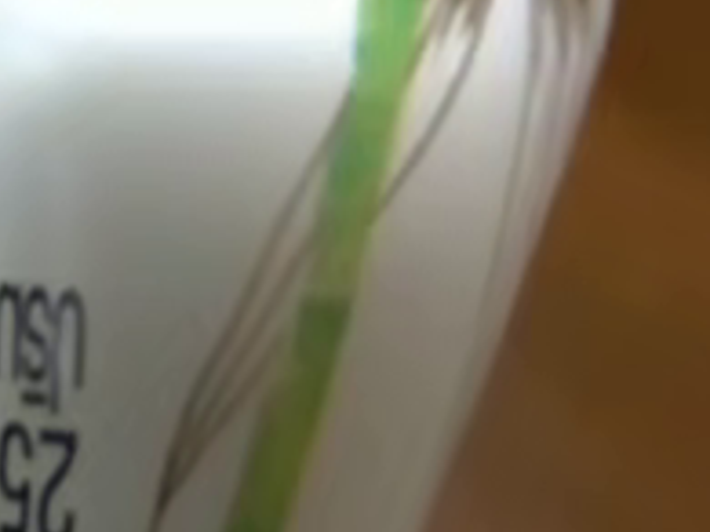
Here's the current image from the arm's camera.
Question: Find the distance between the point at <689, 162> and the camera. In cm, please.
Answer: About 49.3 cm.

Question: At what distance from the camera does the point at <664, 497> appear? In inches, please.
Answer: About 17.1 in.

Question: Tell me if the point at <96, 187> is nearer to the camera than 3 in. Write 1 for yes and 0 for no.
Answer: 1

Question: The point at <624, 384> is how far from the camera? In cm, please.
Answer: About 44.7 cm.

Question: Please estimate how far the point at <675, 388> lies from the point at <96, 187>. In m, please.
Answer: About 0.423 m.

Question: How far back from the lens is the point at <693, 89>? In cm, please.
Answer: About 50.8 cm.

